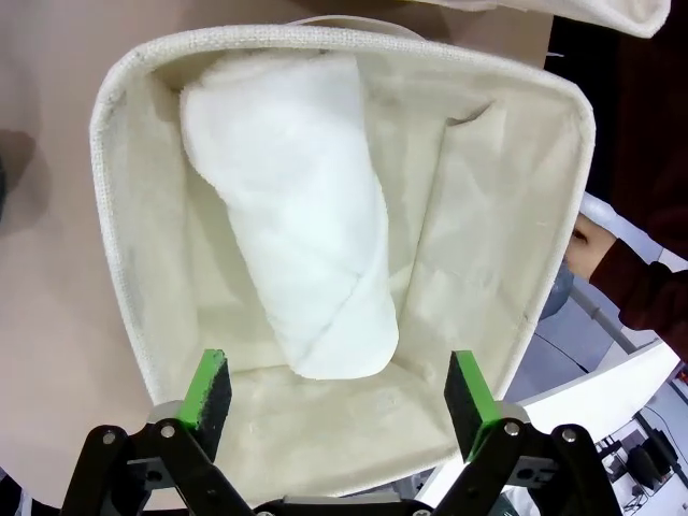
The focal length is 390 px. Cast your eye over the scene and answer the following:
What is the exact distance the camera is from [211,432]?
104 mm

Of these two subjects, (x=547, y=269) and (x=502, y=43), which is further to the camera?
(x=502, y=43)

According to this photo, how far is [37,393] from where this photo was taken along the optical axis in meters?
0.27

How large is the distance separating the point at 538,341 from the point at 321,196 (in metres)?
1.86

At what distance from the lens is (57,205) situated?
0.669ft

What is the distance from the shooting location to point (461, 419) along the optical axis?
0.12 meters

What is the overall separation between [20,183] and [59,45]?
9.1 cm

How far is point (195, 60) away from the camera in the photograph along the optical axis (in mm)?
139

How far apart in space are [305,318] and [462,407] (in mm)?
115

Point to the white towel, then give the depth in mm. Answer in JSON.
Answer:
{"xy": [300, 235], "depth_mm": 179}

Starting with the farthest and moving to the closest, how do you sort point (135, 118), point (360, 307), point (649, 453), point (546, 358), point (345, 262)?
point (649, 453) → point (546, 358) → point (360, 307) → point (345, 262) → point (135, 118)

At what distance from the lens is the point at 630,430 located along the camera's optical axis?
3477 millimetres

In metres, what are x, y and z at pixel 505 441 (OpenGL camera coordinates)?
(0.041, -0.045, -0.088)

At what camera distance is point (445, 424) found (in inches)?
11.74

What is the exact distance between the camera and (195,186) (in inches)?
8.95

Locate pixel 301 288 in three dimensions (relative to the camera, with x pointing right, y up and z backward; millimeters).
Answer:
(-22, -12, -199)

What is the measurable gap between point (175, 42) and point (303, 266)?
12.0 centimetres

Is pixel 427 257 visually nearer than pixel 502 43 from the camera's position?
No
